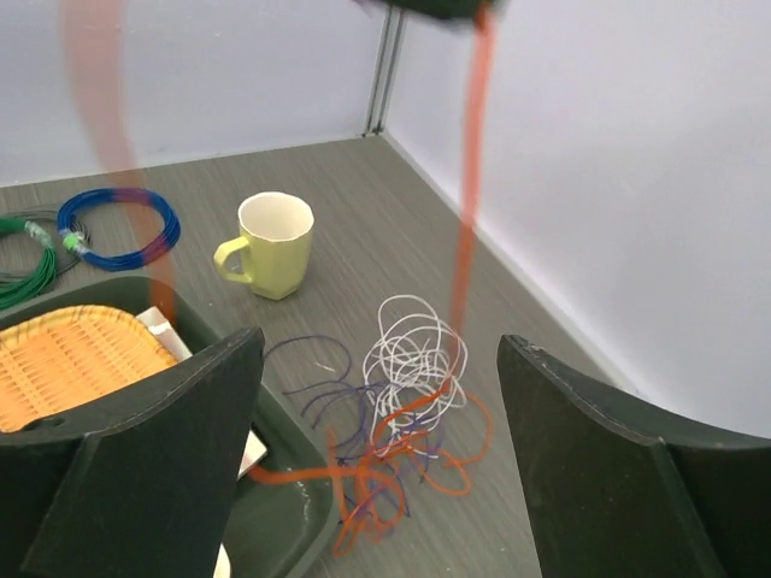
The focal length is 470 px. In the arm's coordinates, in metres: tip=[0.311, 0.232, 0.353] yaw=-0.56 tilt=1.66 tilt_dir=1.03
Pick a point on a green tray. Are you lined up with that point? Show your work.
Green tray: pixel (282, 526)
Going straight down, the gripper lands: below the picture
Offset right in the picture ≈ -0.023 m
Offset up in the picture ≈ 0.049 m
Picture right, in the arm's axes = (cos(yaw), sin(yaw)) = (cos(-0.56), sin(-0.56)) = (0.847, -0.531)
Picture up, in the arm's axes = (-sin(yaw), cos(yaw)) = (0.531, 0.847)
Move = offset right × picture right + offset up × picture up = -0.023 × (0.847, -0.531) + 0.049 × (0.531, 0.847) = (0.007, 0.054) m
New position = tip + move = (0.311, 0.232) + (0.007, 0.054) = (0.318, 0.286) m
Distance to move = √(0.007² + 0.054²) = 0.054 m
Lined up (within 0.02 m)? 0.054 ≥ 0.02, so no
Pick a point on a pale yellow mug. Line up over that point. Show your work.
Pale yellow mug: pixel (274, 219)
Going straight down, the gripper lands: below the picture
Offset right in the picture ≈ -0.085 m
Offset up in the picture ≈ 0.362 m
Picture right, in the arm's axes = (cos(yaw), sin(yaw)) = (cos(-0.56), sin(-0.56)) = (0.847, -0.531)
Picture up, in the arm's axes = (-sin(yaw), cos(yaw)) = (0.531, 0.847)
Move = offset right × picture right + offset up × picture up = -0.085 × (0.847, -0.531) + 0.362 × (0.531, 0.847) = (0.120, 0.352) m
New position = tip + move = (0.311, 0.232) + (0.120, 0.352) = (0.431, 0.584) m
Distance to move = √(0.120² + 0.352²) = 0.372 m
Lined up already (within 0.02 m)? 0.372 ≥ 0.02, so no
